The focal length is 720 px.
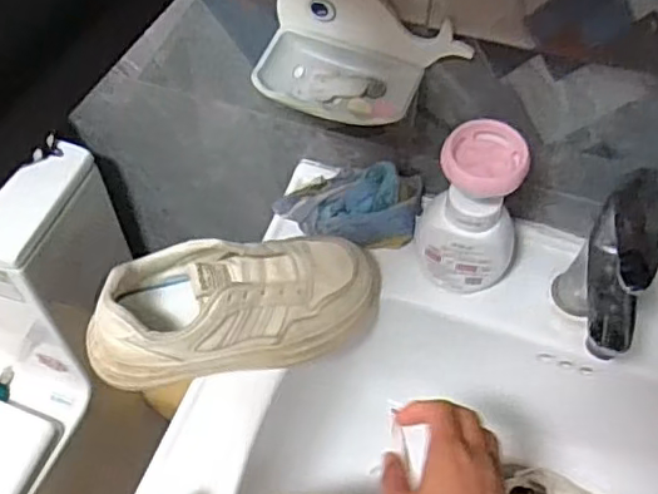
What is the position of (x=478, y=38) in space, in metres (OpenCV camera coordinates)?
(0.113, -0.158, 0.545)

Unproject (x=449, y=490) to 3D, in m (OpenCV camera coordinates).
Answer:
(0.069, 0.140, 0.423)

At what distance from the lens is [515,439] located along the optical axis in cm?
71.6

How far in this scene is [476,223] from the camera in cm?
59.3

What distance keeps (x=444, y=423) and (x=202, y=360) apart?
20.5cm

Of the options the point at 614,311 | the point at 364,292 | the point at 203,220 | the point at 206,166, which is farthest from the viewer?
the point at 203,220

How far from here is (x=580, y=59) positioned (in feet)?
1.76

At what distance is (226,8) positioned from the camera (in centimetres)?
60.6

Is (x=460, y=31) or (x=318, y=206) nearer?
(x=460, y=31)

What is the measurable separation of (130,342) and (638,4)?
1.421 ft

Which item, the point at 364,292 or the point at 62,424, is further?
the point at 62,424

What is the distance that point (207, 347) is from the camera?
0.56 m

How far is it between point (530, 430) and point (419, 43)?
0.39 metres

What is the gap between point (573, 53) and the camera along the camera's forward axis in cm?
53.5

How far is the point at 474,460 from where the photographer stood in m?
0.44

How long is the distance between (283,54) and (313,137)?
0.13m

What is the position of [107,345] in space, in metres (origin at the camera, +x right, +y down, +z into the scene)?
(-0.170, 0.075, 0.553)

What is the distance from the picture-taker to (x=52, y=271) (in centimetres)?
76.7

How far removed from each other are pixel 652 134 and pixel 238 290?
343 mm

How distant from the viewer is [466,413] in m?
0.49

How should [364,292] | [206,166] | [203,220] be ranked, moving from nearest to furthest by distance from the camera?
[364,292] → [206,166] → [203,220]

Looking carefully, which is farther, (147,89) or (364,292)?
(147,89)

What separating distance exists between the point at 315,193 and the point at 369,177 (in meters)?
0.05
